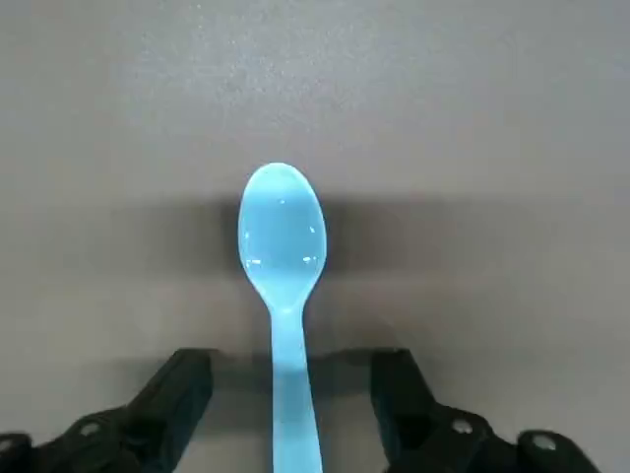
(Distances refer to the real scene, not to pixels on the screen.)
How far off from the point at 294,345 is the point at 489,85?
0.117m

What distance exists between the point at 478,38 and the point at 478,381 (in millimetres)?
130

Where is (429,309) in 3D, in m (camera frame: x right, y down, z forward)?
(0.044, 0.027, 0.149)

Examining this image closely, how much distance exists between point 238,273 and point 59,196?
0.071 metres

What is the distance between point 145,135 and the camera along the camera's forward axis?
134 mm

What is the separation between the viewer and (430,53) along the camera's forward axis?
0.128 meters

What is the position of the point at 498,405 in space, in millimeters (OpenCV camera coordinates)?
(76, 69, 159)

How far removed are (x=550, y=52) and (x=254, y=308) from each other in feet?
0.456

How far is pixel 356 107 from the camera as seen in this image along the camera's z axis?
0.432 feet

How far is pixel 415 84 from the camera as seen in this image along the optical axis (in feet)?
0.426

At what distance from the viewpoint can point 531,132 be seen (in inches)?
5.26

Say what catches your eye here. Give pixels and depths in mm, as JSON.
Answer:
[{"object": "blue spoon", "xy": [282, 232], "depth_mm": 137}]

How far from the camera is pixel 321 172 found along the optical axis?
0.448 feet

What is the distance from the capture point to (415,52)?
5.02 inches

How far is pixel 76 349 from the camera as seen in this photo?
15.3cm
